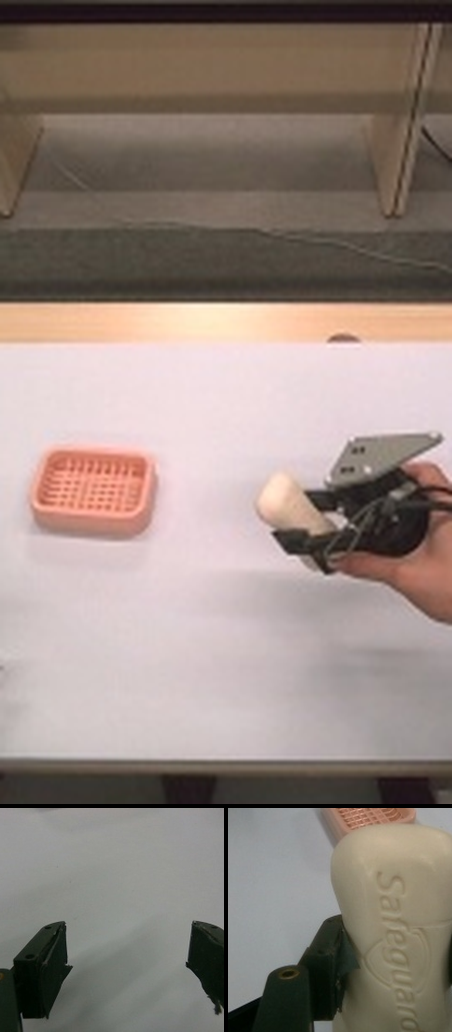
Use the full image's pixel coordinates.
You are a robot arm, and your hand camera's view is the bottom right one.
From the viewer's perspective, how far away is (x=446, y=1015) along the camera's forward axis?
84mm

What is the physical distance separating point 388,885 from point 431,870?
0.015m

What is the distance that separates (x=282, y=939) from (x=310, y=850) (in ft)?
0.370

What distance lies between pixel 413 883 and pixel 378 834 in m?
0.020

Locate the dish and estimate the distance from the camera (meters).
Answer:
[365, 808], 0.295 meters

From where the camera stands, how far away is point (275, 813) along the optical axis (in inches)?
12.64

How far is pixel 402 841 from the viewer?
0.075 m

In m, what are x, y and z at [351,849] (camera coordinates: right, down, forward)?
(0.004, -0.023, 0.079)

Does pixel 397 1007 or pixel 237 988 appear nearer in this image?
pixel 397 1007

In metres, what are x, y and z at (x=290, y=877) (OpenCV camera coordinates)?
(-0.051, -0.045, 0.258)

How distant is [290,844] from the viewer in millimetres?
286

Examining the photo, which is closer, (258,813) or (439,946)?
(439,946)

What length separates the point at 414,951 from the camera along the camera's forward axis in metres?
0.079

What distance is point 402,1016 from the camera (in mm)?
82

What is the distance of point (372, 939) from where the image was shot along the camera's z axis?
0.081 meters

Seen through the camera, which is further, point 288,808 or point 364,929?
point 288,808

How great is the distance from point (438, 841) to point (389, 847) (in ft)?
0.055

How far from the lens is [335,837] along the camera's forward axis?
0.284 m
